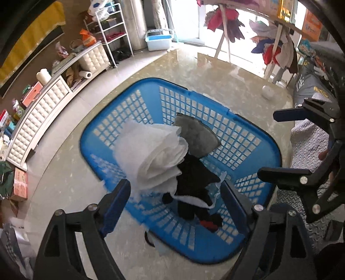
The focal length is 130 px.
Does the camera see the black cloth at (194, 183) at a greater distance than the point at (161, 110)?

No.

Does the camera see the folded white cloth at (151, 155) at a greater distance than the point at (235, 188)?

Yes.

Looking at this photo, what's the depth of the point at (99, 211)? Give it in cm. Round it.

7 cm.

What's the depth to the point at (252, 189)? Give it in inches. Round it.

6 in.

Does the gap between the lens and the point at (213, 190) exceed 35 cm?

No.

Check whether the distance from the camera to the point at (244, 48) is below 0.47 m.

No.

